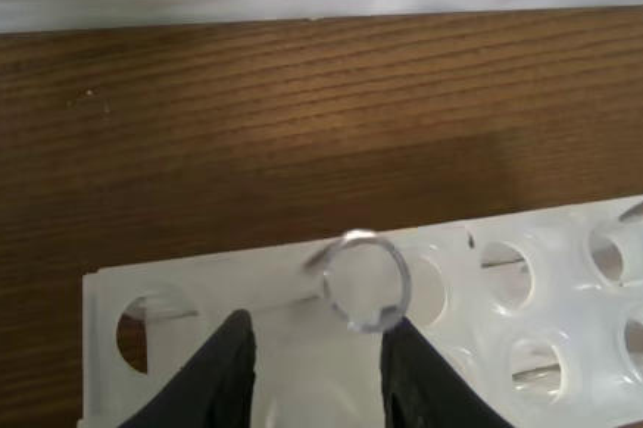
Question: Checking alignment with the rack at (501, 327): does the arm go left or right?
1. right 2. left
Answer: 1

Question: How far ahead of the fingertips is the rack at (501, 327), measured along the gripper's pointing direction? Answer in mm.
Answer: 15 millimetres

